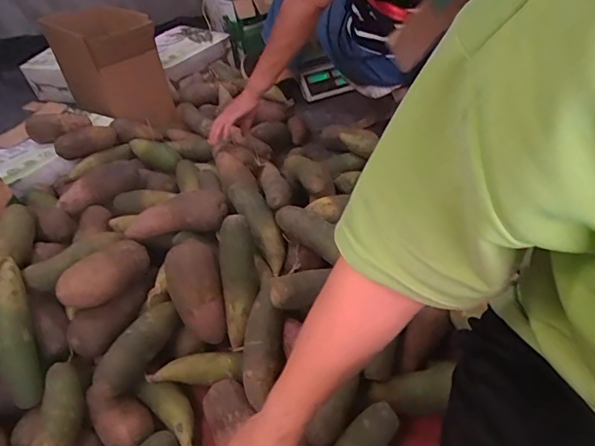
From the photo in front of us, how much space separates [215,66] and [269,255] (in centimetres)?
120.8

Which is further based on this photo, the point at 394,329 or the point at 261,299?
the point at 261,299

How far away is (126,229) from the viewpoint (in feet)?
2.734

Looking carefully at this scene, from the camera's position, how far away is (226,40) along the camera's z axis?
169.3 cm

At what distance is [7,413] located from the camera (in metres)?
0.729

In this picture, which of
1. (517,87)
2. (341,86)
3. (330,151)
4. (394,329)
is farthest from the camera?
(341,86)

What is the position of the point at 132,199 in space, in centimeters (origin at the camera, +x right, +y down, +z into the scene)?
(-34.5, -5.0, 94.2)

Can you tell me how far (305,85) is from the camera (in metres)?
1.484

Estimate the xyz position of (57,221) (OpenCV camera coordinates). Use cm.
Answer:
(-46.3, -0.3, 86.6)

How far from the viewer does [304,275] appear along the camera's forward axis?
67.3cm

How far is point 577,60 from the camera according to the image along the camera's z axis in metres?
0.159

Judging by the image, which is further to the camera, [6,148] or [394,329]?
[6,148]

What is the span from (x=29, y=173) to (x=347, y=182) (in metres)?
0.763

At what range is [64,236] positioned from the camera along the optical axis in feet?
2.845

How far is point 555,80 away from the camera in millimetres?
166

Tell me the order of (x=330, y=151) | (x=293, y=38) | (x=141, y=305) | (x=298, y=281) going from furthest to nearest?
(x=330, y=151)
(x=293, y=38)
(x=141, y=305)
(x=298, y=281)

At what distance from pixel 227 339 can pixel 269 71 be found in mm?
577

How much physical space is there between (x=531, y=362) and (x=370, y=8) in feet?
2.880

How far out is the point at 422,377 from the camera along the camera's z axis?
636mm

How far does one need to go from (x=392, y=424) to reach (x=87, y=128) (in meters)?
1.018

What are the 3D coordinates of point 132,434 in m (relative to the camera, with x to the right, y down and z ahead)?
(-0.235, 0.302, 0.641)

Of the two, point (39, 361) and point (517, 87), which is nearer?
point (517, 87)

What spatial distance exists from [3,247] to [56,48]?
912 millimetres
